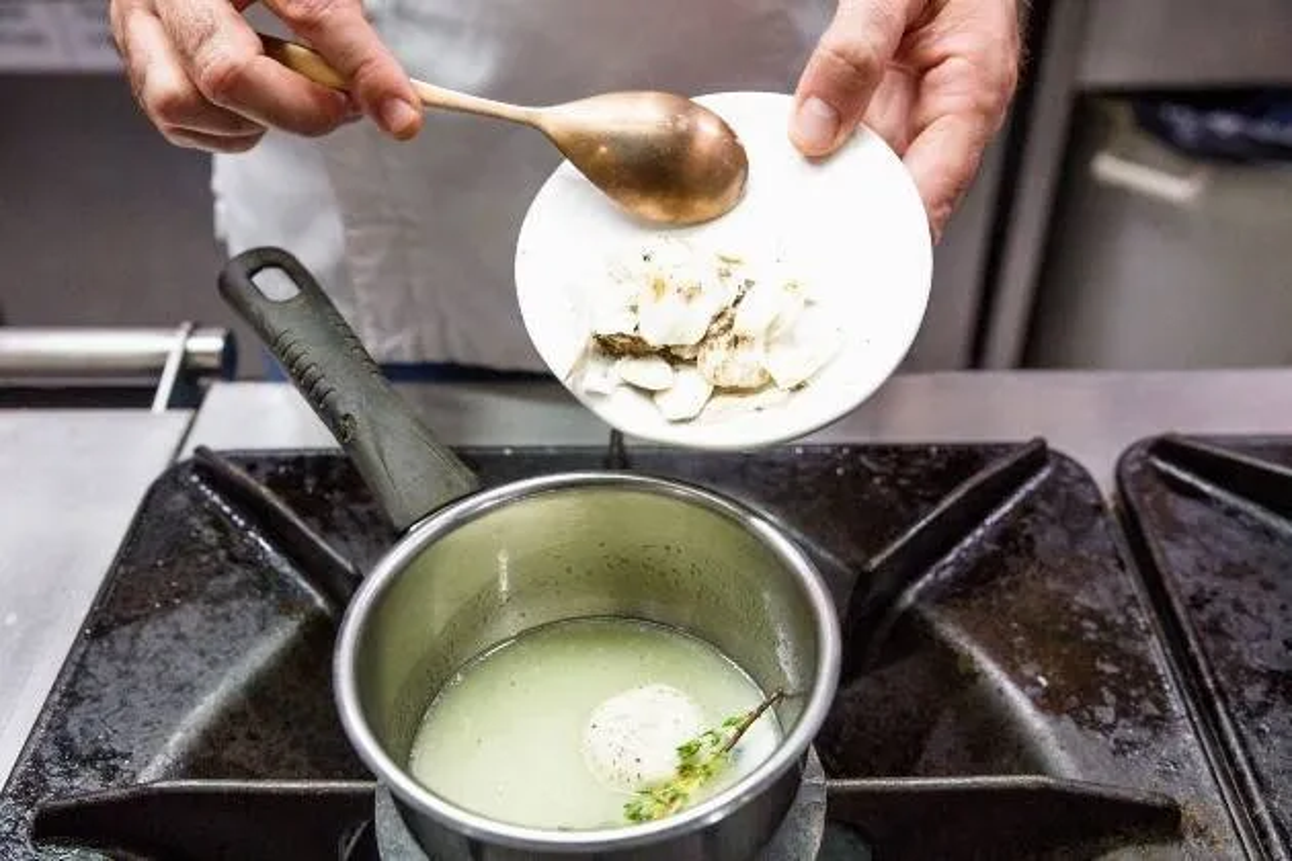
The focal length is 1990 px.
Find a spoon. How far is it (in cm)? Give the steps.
Pixel: (606, 142)
Edges: (261, 39), (745, 179)
Span in pixels = sqrt((745 - 261)^2 + (179 - 39)^2) = 504 px
Physical span: about 18.5 cm
Depth = focal length * physical span / span in pixels = 1990 * 18.5 / 504 = 73.0 cm
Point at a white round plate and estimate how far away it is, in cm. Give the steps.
Pixel: (776, 212)
Edges: (521, 298), (932, 249)
Span in pixels = sqrt((932 - 521)^2 + (298 - 249)^2) = 414 px
Physical span: about 15.1 cm
Depth = focal length * physical span / span in pixels = 1990 * 15.1 / 414 = 72.6 cm
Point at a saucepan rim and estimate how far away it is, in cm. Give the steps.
Pixel: (585, 837)
Edges: (335, 677), (839, 652)
Span in pixels = sqrt((839 - 335)^2 + (677 - 652)^2) = 505 px
Physical span: about 15.0 cm
Depth = focal length * physical span / span in pixels = 1990 * 15.0 / 505 = 59.1 cm
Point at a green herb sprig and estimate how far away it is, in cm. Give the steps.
Pixel: (696, 767)
Edges: (628, 821), (782, 691)
Span in pixels = sqrt((782 - 628)^2 + (821 - 691)^2) = 202 px
Physical span: about 6.4 cm
Depth = focal length * physical span / span in pixels = 1990 * 6.4 / 202 = 63.0 cm
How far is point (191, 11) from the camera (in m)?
0.71
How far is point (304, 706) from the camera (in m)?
0.72
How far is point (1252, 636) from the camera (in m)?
0.72
